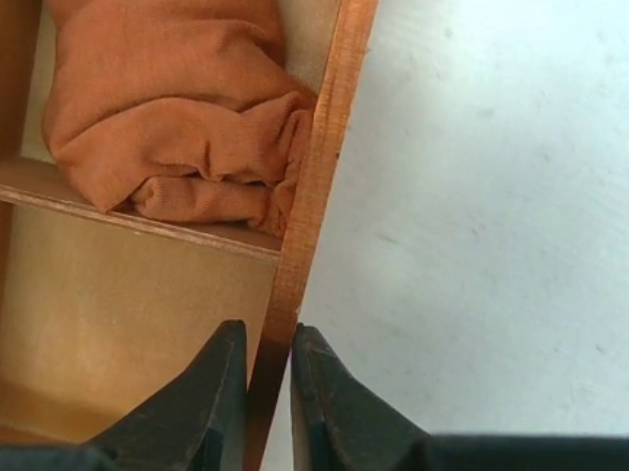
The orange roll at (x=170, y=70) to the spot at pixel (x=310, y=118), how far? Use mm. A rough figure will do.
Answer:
around 31 mm
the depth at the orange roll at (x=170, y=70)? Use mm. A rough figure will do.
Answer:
around 133 mm
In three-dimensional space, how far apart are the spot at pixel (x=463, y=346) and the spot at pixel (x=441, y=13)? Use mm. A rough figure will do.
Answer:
around 91 mm
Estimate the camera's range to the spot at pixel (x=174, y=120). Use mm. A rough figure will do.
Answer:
around 132 mm
